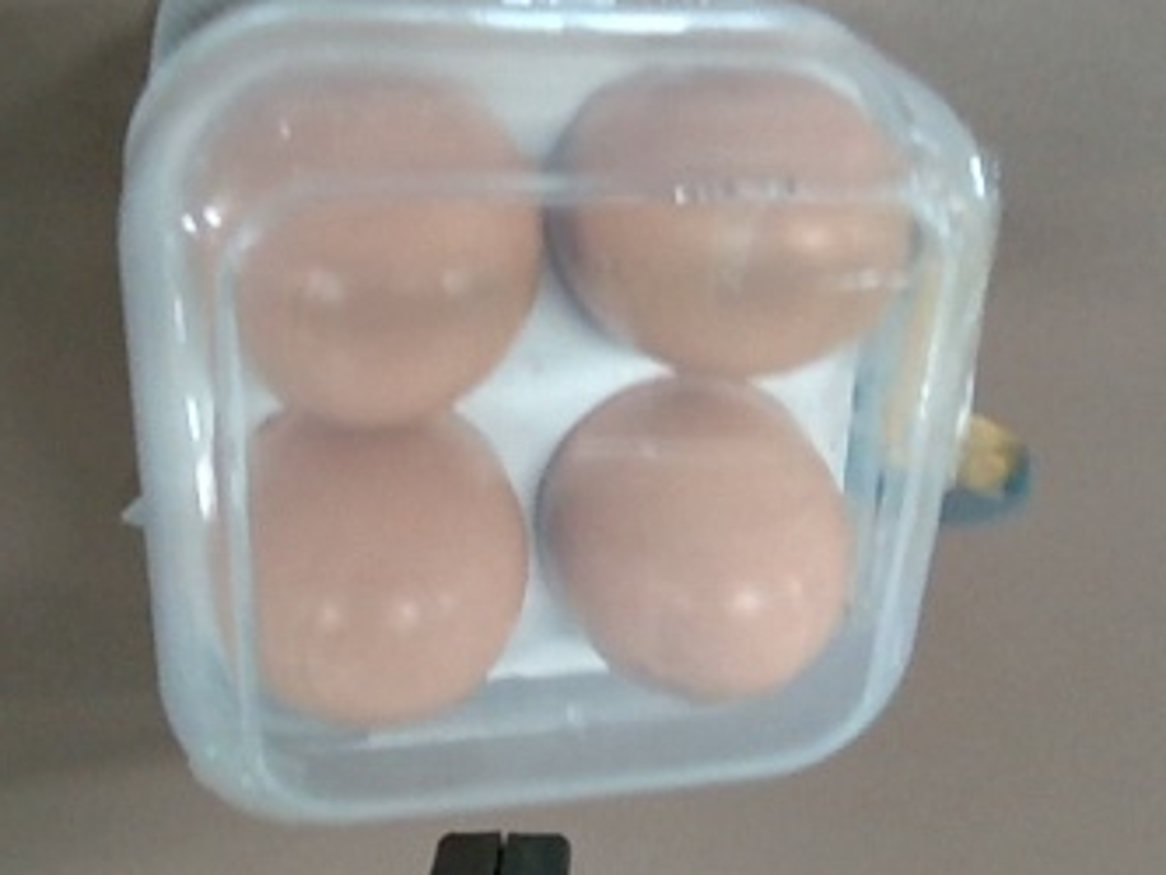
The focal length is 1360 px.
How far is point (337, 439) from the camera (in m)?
0.175
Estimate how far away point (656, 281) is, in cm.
16.5
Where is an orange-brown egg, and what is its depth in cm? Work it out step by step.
Position in the image: (386, 533)
Edge pixels: (253, 570), (526, 570)
Apparent span = 526 - 253 = 273 px
Physical span ≈ 3.5 cm
Distance from the camera = focal length · physical span / apparent span = 1360 · 3.5 / 273 = 17.4 cm
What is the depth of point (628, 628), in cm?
18.2
